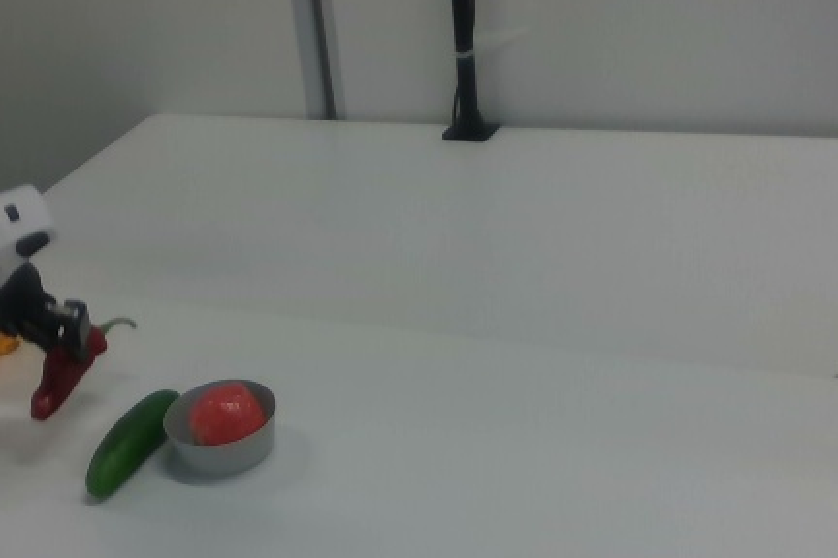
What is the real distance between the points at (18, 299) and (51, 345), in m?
0.147
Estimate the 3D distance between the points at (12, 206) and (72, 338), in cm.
16.1
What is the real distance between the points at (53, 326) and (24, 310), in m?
0.067
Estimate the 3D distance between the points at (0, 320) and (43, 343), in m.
0.119
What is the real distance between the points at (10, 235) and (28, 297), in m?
0.082
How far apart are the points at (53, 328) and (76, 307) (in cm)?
5.3
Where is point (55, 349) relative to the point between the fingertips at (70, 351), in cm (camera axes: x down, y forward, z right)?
-0.2, 0.4, -1.8
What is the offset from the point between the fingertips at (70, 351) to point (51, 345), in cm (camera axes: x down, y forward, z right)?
-0.6, -0.3, -2.1
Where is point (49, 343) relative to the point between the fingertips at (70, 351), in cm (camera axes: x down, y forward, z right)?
-0.8, -0.7, -2.2
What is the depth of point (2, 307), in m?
1.139
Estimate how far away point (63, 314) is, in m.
1.181
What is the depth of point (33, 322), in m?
1.192
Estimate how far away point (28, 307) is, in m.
1.158
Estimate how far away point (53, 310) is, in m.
1.181
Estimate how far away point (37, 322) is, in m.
1.197
